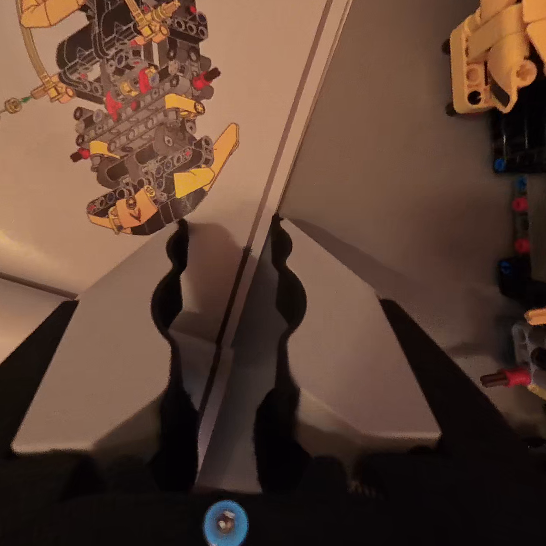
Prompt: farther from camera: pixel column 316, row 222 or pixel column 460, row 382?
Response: pixel column 316, row 222

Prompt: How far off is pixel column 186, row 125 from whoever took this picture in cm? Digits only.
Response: 14.5

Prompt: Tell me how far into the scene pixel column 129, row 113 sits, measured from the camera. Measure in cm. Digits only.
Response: 14.2

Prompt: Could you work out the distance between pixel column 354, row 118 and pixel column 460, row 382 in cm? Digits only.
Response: 11.3

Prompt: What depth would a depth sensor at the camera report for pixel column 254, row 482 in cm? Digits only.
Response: 16.9

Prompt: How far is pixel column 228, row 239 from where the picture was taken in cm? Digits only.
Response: 15.3

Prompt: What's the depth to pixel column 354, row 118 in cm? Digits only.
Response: 15.6

